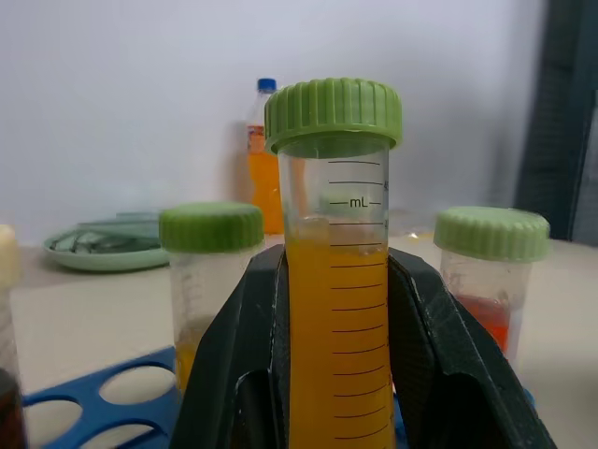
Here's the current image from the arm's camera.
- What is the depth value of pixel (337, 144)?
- 8.0 centimetres
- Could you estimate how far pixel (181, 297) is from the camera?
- 13.4 centimetres
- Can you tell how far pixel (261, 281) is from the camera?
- 7.6 centimetres
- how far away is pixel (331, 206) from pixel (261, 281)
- 2.2 centimetres
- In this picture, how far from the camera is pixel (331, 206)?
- 8.1 centimetres
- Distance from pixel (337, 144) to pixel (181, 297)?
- 8.6 centimetres
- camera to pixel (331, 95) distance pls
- 7.7 centimetres
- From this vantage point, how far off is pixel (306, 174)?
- 8.3 centimetres
